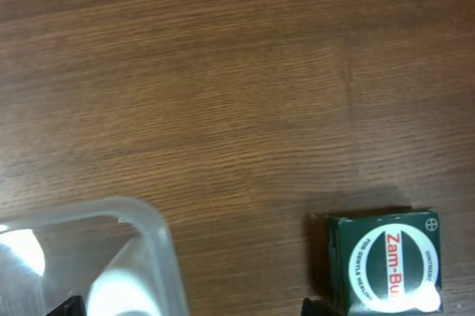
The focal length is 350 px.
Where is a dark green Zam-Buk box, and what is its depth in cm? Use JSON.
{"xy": [384, 246], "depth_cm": 20.9}
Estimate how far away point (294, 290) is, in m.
0.236
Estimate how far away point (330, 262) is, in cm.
22.8
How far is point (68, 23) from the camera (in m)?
0.228
